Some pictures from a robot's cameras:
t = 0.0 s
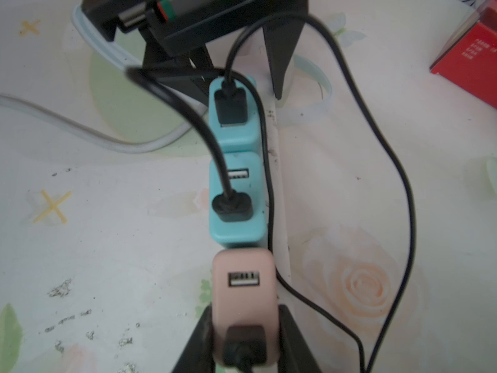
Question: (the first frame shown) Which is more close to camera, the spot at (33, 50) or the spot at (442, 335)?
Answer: The spot at (442, 335)

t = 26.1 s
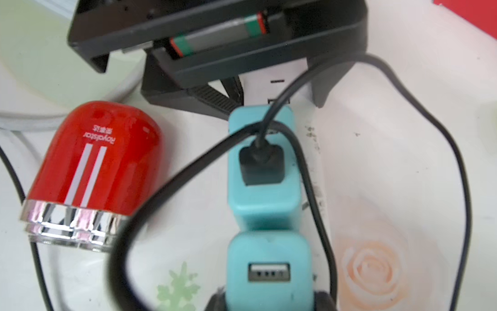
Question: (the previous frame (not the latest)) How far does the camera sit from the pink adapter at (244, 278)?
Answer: 8 centimeters

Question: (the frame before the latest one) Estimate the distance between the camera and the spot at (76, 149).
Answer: 17 centimeters

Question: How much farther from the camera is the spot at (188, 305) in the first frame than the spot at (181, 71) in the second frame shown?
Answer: 4 centimeters

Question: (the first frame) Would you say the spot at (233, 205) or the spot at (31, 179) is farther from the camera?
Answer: The spot at (31, 179)

